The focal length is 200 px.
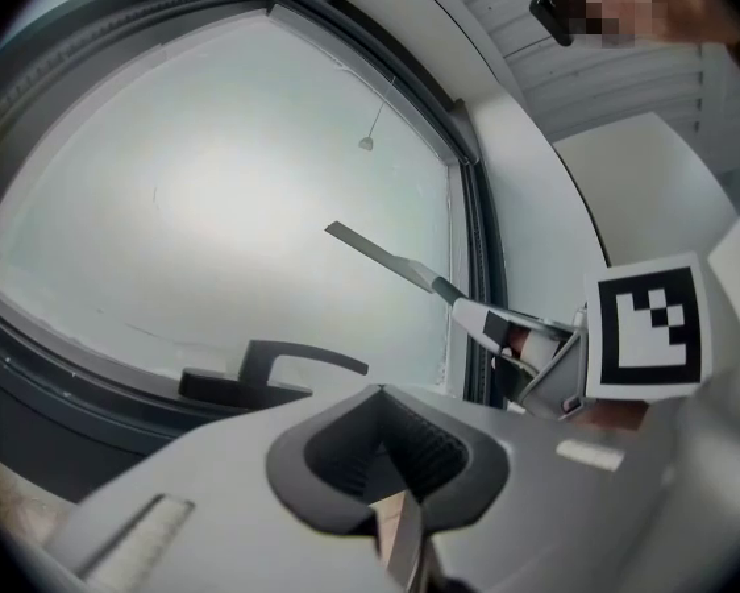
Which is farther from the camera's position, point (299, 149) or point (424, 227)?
point (424, 227)

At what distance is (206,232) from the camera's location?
16.5 centimetres

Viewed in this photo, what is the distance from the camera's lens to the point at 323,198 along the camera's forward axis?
0.866ft

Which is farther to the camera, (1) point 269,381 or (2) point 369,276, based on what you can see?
(2) point 369,276

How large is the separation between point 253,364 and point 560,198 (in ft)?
2.30

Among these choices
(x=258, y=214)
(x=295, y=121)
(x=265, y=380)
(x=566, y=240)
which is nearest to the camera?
(x=265, y=380)

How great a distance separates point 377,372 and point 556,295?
0.42 metres

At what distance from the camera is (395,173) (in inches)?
15.42

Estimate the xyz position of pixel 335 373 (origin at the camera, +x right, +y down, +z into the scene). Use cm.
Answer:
(-4.4, 9.5, 23.6)

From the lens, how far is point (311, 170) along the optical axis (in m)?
0.26

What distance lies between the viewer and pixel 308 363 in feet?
0.71

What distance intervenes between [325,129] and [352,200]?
14.7cm

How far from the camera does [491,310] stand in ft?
0.42

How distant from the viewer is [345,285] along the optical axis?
0.27 meters

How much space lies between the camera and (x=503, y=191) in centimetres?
50.6

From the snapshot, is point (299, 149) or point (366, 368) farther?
point (299, 149)

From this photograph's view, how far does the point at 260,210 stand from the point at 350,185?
15.9 cm

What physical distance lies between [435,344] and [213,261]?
38.4 centimetres

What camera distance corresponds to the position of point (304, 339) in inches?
8.66

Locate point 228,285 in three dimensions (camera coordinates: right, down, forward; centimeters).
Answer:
(-14.1, -1.1, 17.6)

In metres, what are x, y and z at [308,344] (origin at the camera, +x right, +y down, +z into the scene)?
(-0.071, 0.055, 0.222)

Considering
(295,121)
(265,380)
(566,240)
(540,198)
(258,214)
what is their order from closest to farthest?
(265,380) → (258,214) → (295,121) → (566,240) → (540,198)

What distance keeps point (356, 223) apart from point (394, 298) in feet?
0.45
